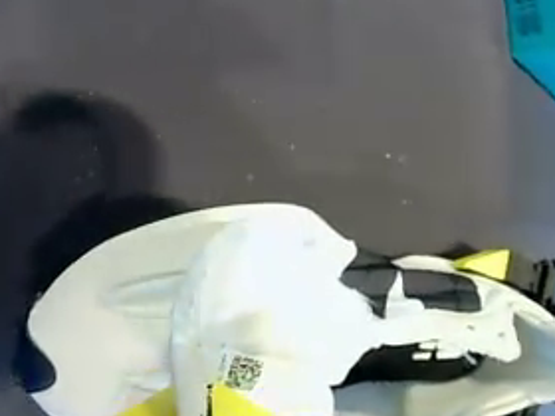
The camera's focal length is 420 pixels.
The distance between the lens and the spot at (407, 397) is 211 millimeters.
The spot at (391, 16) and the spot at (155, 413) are 251 millimeters apart.
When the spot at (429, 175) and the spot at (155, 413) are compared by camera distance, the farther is the spot at (429, 175).
